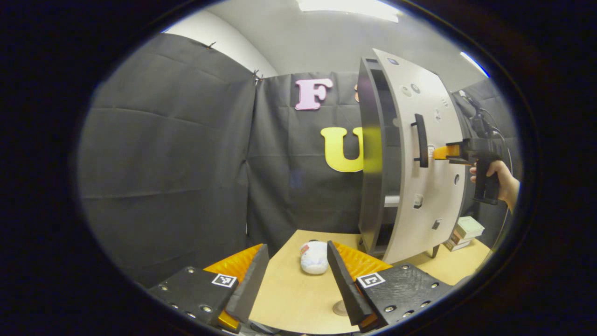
please estimate depth for the spot at pixel (x=246, y=182)
40.9 inches
Estimate the distance from the camera to the spot at pixel (x=197, y=109).
26.4 inches
I need the actual distance from the spot at pixel (x=211, y=109) to the spot at pixel (x=246, y=182), not the on-screen one.
24.9 inches
The spot at pixel (x=198, y=214) — depth?
26.1 inches
Estimate the true distance between the spot at pixel (x=281, y=78) and the spot at pixel (x=357, y=184).
49.5 inches
In this picture, how far from the camera is the spot at pixel (x=211, y=109)?
30.4 inches
The spot at pixel (x=289, y=205) or the spot at pixel (x=281, y=78), farther from camera?
The spot at pixel (x=281, y=78)
Distance of the spot at pixel (x=357, y=184) from the lens?
34.3 inches
